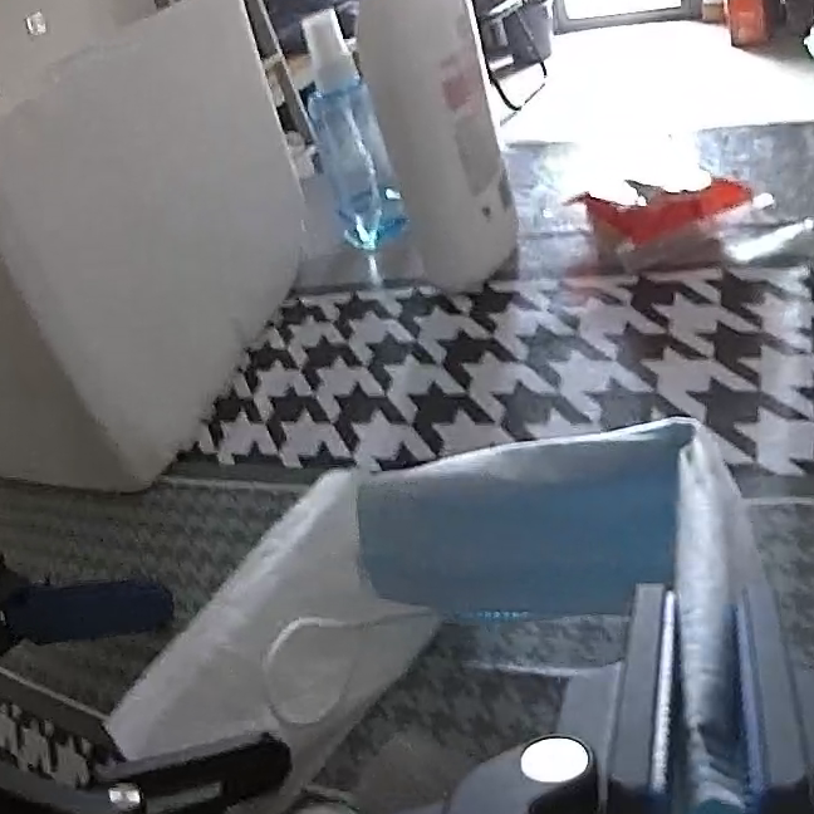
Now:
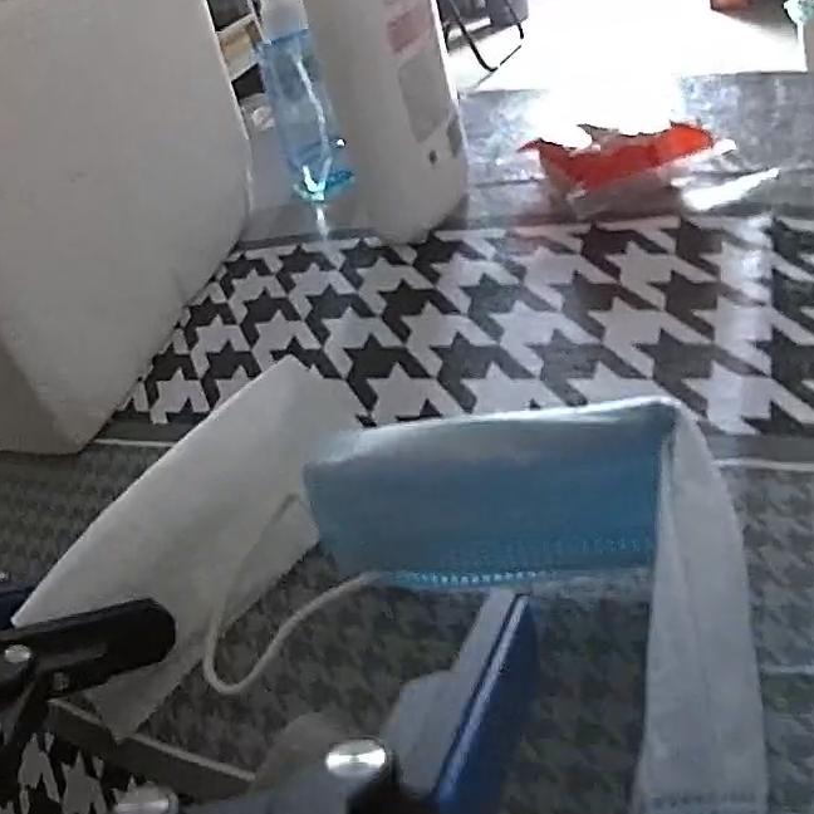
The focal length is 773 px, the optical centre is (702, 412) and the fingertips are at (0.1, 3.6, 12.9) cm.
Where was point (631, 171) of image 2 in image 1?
[676, 225]
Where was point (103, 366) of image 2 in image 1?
[169, 409]
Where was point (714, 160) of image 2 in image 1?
[753, 213]
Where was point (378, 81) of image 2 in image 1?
[434, 138]
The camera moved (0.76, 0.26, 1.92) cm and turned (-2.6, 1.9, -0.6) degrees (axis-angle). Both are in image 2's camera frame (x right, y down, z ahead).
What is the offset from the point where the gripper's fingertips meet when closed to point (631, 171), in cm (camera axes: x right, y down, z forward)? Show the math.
Same point in image 1: (676, 225)
Lens distortion: too large to triangulate
Estimated depth ≈ 29.3 cm
Right of the camera ≈ -2.8 cm
Down from the camera ≈ -9.5 cm
Offset = (right, down, depth) − fingertips = (-2.8, -9.5, 29.3) − (0.1, 3.6, 12.9) = (-2.9, -13.1, 16.4) cm
Would the fingertips close on that exact spot? no
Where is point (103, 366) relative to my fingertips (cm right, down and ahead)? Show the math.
Same point in image 1: (169, 409)
Lens distortion: too large to triangulate
Estimated depth ≈ 23.7 cm
Right of the camera ≈ -23.7 cm
Down from the camera ≈ -1.9 cm
Offset = (right, down, depth) − fingertips = (-23.7, -1.9, 23.7) − (0.1, 3.6, 12.9) = (-23.8, -5.5, 10.8) cm
Would the fingertips close on that exact spot? no
